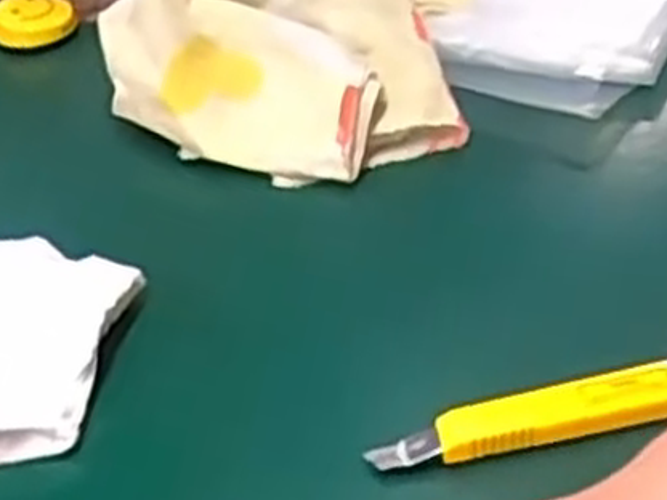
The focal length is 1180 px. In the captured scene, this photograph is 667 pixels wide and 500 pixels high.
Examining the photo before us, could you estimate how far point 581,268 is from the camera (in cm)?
50.9

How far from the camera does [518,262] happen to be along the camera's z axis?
0.515 meters

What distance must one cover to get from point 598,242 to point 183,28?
217 millimetres

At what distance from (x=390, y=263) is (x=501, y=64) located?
0.366 ft

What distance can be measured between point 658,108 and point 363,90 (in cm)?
13.4

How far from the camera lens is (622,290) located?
1.673ft

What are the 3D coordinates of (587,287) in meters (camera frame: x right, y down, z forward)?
(0.112, 0.017, 0.514)

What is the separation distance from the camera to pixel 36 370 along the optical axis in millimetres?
411

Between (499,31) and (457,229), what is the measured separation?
0.114 m

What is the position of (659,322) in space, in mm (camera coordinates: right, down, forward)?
(144, 33, 511)

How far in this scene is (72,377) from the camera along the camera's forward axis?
41.2 centimetres

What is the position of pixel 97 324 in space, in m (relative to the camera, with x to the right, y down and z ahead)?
(-0.080, 0.025, 0.423)

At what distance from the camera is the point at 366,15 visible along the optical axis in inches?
20.96

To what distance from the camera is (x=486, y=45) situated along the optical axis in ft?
1.837

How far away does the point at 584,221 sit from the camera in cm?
49.8

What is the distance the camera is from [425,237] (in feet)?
1.674
